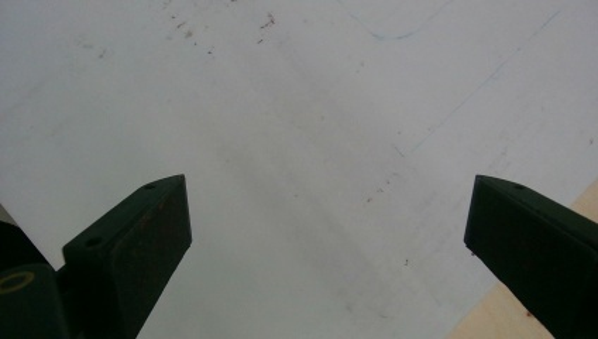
Of the surface at (327, 44) and the surface at (577, 290), the camera is closer to the surface at (577, 290).
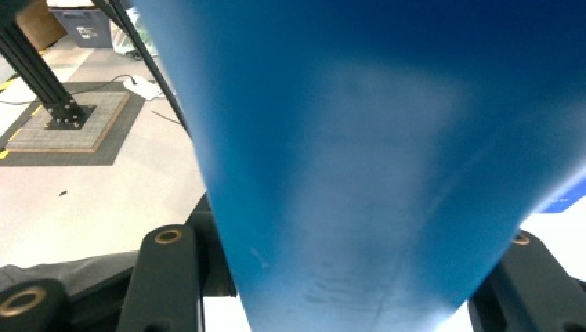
Of the surface at (51, 141) and the surface at (14, 79), the camera is closer to the surface at (51, 141).
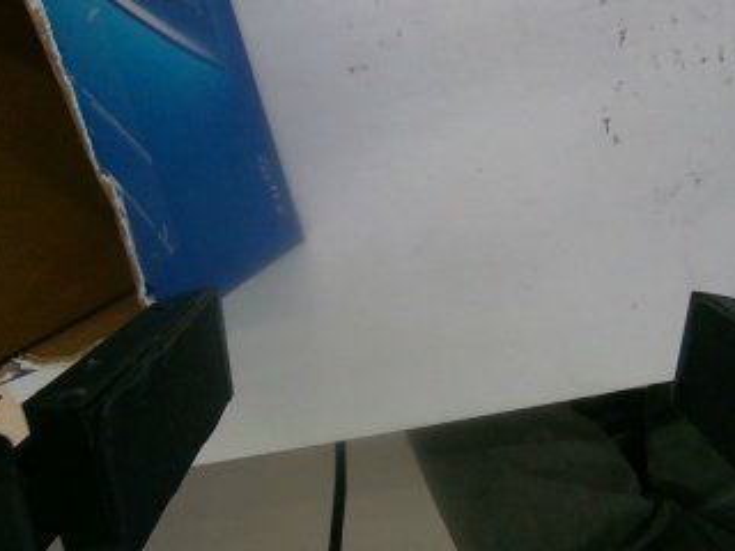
Of the surface at (368, 327) and the surface at (31, 189), the camera is closer to the surface at (31, 189).
